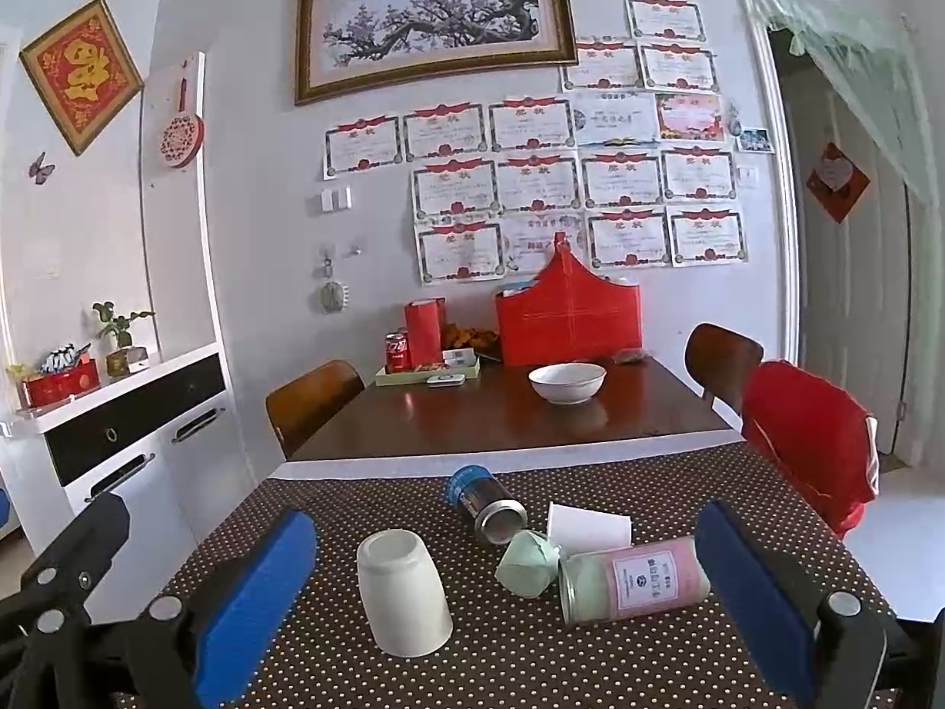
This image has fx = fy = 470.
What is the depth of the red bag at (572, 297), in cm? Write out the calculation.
True size: about 42.6 cm
Edge pixels: (494, 302), (640, 293)
Apparent size = sqrt((640 - 494)^2 + (302 - 293)^2) = 146 px
Distance from the camera = focal length * true size / apparent size = 470 * 42.6 / 146 = 137.1 cm
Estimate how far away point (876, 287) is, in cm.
175.7
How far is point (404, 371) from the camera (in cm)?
139.7
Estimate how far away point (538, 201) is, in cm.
146.6
